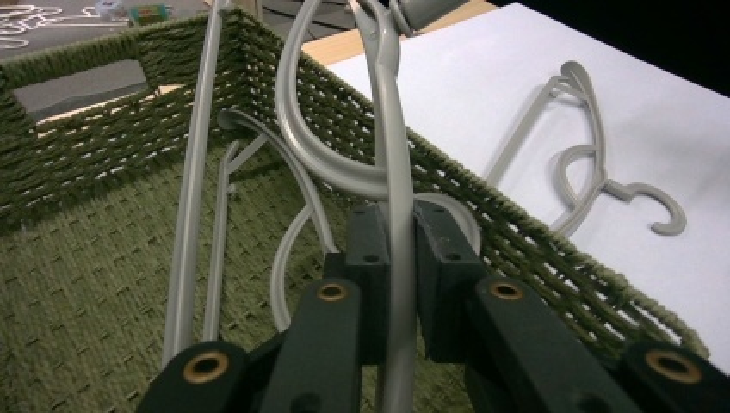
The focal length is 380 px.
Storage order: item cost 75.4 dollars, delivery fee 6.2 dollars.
What's the depth to pixel (694, 257)? -> 35.5 cm
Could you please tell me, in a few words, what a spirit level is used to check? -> Whether a surface is level
Estimate, in the real 3D scene, the distance from pixel (694, 257) to the basket @ (88, 145). -> 54.7 cm
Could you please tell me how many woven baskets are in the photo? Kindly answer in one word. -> One
Is it the basket @ (88, 145) or pixel (290, 86) that's farther from the camera? -> the basket @ (88, 145)
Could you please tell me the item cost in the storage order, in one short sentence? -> The item cost is 75.4 dollars.
What's the camera's distance to pixel (582, 376)? -> 4.8 cm
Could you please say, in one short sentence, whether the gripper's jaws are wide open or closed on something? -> The gripper is closed on a grey plastic hanger.
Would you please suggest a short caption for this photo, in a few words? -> Gripper holding a grey hanger
